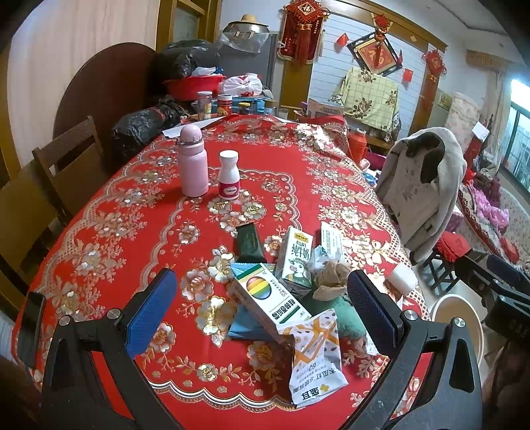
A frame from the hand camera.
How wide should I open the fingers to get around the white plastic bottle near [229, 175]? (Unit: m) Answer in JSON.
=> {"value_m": 0.046}
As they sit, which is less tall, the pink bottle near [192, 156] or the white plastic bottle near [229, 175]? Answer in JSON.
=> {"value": "white plastic bottle"}
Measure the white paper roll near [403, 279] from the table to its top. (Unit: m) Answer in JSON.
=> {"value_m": 0.031}
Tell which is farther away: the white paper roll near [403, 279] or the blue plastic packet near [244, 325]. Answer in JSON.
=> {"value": "white paper roll"}
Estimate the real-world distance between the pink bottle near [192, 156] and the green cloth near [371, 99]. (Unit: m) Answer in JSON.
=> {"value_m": 2.823}
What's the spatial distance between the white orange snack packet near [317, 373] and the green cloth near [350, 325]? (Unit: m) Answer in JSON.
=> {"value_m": 0.075}
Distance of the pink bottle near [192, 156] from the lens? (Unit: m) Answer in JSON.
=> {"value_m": 0.398}
